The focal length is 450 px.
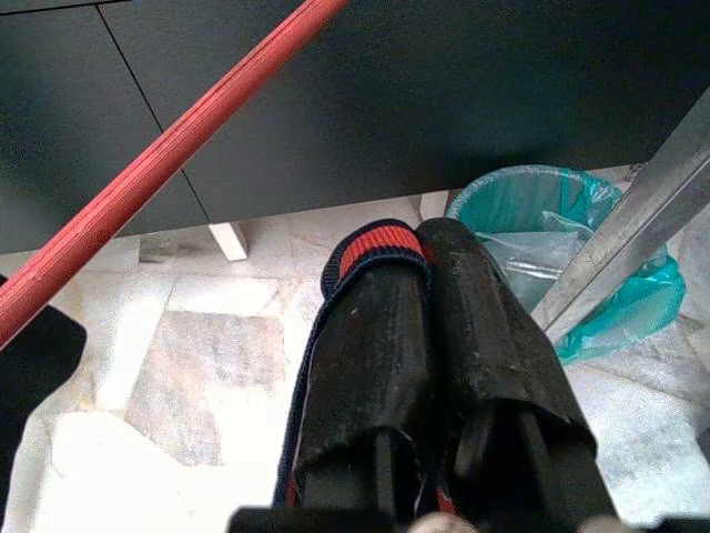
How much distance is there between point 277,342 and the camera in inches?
30.60

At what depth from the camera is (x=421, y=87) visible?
0.490m

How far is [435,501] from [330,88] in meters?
0.465

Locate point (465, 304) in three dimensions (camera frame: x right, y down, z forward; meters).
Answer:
(0.016, 0.006, 0.065)

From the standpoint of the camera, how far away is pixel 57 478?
0.686 metres

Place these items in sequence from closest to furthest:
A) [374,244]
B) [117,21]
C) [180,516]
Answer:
[374,244] < [117,21] < [180,516]

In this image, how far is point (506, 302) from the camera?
6.7cm

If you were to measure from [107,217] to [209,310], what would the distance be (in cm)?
76.5

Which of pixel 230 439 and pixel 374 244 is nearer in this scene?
pixel 374 244

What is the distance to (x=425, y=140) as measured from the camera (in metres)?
0.556

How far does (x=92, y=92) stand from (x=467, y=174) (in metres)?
0.454

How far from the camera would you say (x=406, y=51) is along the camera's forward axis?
45.2cm

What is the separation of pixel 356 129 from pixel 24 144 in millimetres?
362

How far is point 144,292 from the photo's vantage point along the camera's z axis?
83.9 centimetres

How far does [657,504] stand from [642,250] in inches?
23.70

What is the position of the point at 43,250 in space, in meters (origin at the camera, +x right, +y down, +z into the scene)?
(-0.058, -0.002, 0.083)

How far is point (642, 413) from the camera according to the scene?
2.337 feet

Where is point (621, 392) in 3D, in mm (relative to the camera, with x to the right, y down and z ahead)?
(436, 216, 731)

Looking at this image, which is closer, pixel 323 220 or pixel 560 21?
pixel 560 21

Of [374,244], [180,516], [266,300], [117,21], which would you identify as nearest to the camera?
[374,244]

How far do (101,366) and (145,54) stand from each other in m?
0.567

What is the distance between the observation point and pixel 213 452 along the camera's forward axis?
691 millimetres

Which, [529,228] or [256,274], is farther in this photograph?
[256,274]
